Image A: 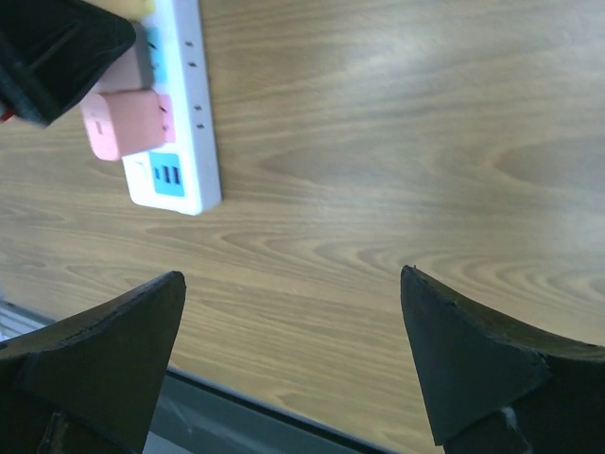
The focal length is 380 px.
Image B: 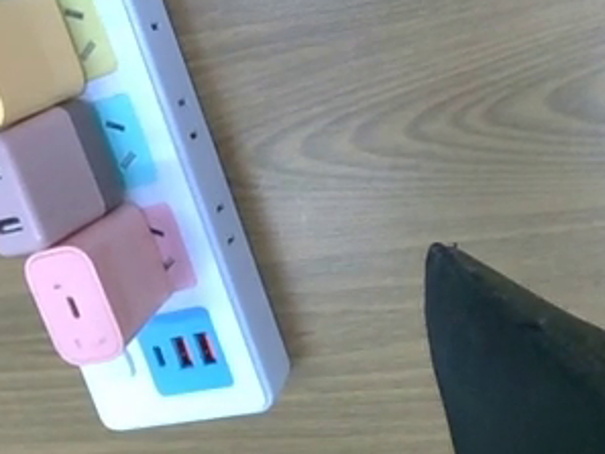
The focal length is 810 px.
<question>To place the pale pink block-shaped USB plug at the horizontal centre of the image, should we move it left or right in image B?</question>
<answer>right</answer>
